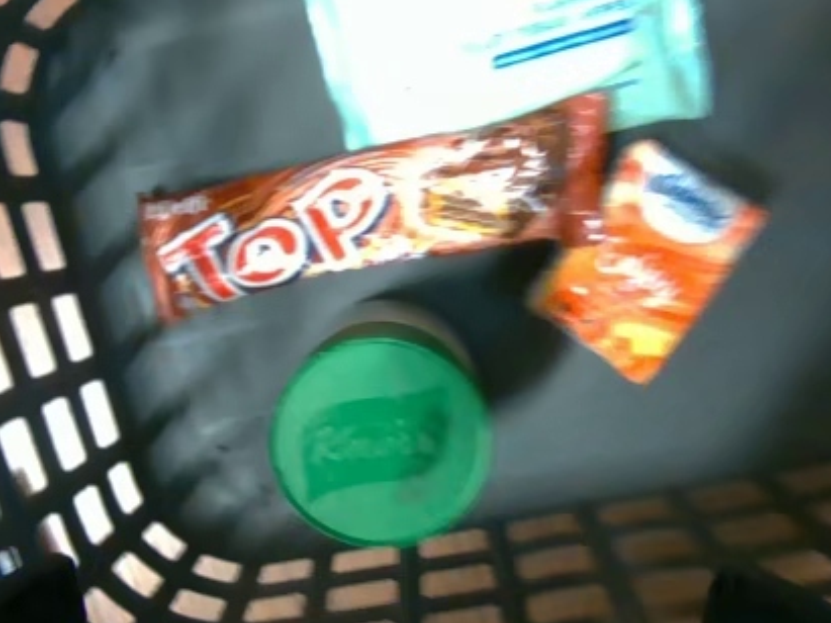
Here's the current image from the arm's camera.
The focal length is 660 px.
Please state how far the orange packet @ (623, 292) has to travel left/right, up/down and forward/back, in directions relative to the camera, to get to the pale green wipes packet @ (439, 63).
(1) left by 66 mm, up by 79 mm, back by 7 mm
(2) right by 66 mm, up by 79 mm, back by 7 mm
(3) right by 66 mm, down by 79 mm, back by 7 mm
(4) left by 66 mm, down by 79 mm, back by 7 mm
Answer:
(1)
Which direction, right or left, gets the orange packet @ (623, 292) over to the green-lidded jar?
(1) right
(2) left
Answer:
(2)
Robot gripper fingers open to 70 mm: is the orange packet @ (623, 292) narrow enough to fit between them?
(1) Yes
(2) No
Answer:
(1)
Toward the pale green wipes packet @ (439, 63), does the green-lidded jar need to move up or down in the image?
(1) up
(2) down
Answer:
(1)
